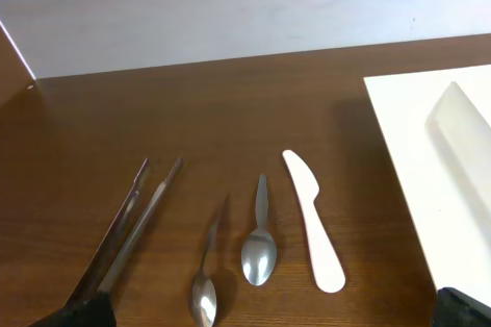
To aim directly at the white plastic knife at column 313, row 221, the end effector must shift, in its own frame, down.
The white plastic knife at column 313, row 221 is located 20.7cm from the end effector's fingertips.
